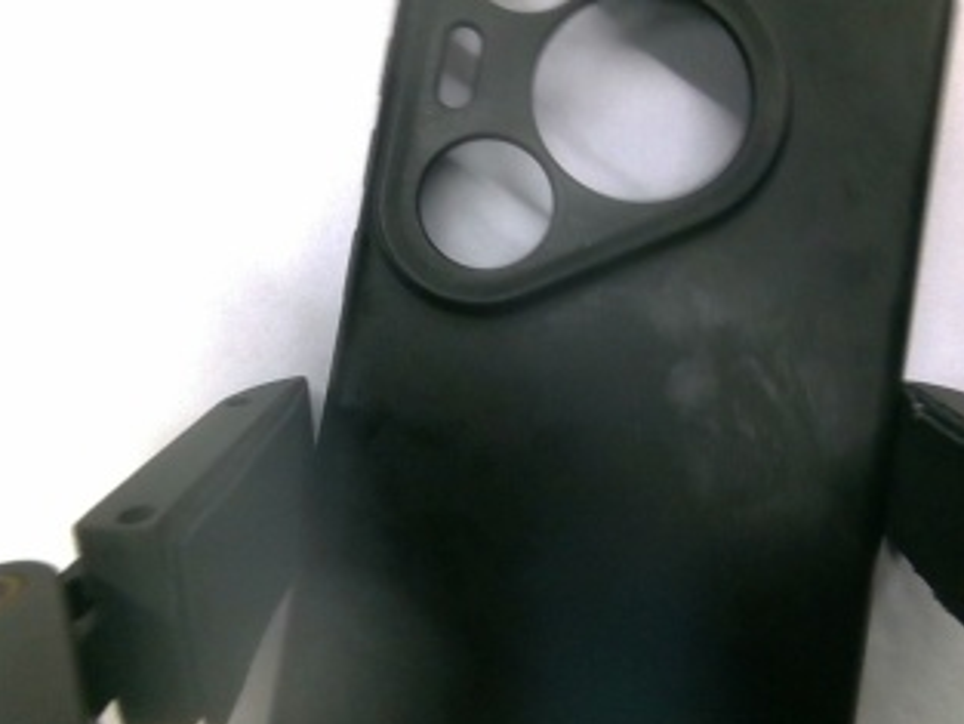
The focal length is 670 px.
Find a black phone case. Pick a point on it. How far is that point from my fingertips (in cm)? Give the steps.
Where the fingertips would meet: at (587, 420), depth ≈ 11.2 cm
Black phone case: at (605, 435), depth ≈ 8.0 cm
Forward = object depth − fingertip depth = 8.0 − 11.2 = -3.2 cm
Right of the fingertips ≈ 0.0 cm
Down from the fingertips ≈ -0.1 cm
Distance = √(forward² + right² + down²) = √((-3.2)² + 0.0² + (-0.1)²) = 3.2 cm
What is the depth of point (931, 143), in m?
0.081
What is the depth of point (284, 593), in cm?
8.0
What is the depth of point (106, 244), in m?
0.106
